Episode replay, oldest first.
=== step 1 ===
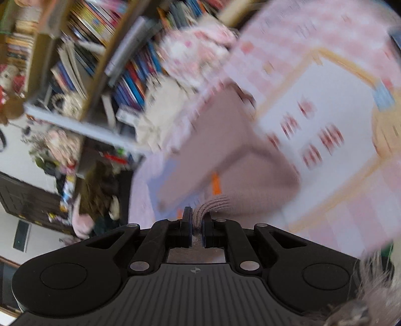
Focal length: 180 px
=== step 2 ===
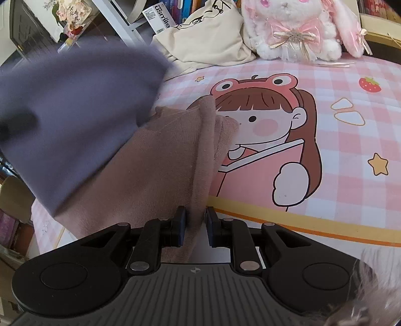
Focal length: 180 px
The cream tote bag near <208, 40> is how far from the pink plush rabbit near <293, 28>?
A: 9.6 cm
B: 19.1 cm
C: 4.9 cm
B: 19.1 cm
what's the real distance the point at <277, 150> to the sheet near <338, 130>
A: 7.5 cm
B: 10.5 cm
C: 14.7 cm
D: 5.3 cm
A: 7.5 cm
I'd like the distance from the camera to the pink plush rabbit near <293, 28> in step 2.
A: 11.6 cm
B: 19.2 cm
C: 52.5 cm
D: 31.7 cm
B: 19.2 cm
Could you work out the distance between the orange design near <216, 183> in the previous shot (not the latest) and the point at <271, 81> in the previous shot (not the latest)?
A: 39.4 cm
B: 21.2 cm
B: 21.2 cm
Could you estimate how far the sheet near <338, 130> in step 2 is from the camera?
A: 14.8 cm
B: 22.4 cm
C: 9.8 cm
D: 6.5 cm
A: 14.8 cm
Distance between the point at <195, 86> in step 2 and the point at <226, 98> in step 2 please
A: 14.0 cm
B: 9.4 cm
B: 9.4 cm
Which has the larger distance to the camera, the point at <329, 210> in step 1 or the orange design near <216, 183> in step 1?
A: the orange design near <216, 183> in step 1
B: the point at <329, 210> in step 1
A: the orange design near <216, 183> in step 1
